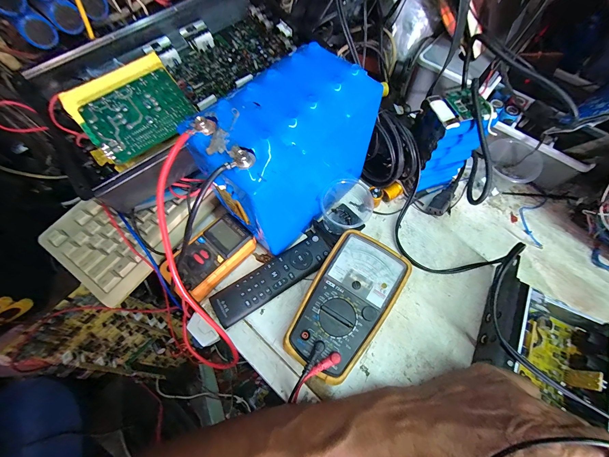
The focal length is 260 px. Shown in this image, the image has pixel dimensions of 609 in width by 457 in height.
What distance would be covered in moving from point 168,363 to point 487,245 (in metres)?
0.694

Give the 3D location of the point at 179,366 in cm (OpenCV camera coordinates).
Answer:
(-31.1, 34.2, 65.9)

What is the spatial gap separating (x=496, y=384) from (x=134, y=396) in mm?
749

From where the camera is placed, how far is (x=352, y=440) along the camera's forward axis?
228mm

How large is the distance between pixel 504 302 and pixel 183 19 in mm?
564

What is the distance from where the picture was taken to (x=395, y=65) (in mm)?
403

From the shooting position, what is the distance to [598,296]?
33.1 centimetres

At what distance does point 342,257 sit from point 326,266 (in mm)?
23

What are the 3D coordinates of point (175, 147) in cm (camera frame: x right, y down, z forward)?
(-11.0, -6.9, 22.6)

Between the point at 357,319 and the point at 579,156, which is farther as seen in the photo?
the point at 579,156

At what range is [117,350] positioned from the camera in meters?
0.513

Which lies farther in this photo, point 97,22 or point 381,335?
point 97,22

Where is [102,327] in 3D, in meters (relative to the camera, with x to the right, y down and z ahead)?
(-0.357, 0.174, 0.469)

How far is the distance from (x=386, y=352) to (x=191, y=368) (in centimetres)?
58.8

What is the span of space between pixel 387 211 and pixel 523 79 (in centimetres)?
25.2

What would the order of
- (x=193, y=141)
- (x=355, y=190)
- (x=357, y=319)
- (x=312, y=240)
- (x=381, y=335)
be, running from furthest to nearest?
(x=355, y=190) → (x=312, y=240) → (x=381, y=335) → (x=357, y=319) → (x=193, y=141)

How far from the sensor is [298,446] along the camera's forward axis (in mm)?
233

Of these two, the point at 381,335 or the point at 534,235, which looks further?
the point at 534,235

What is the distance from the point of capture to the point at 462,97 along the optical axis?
30.1 cm

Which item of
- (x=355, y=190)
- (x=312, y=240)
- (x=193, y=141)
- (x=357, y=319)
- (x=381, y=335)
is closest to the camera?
(x=193, y=141)

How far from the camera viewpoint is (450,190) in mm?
385

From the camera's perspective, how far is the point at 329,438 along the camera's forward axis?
233 mm

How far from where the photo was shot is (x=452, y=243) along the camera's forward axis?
0.368 meters
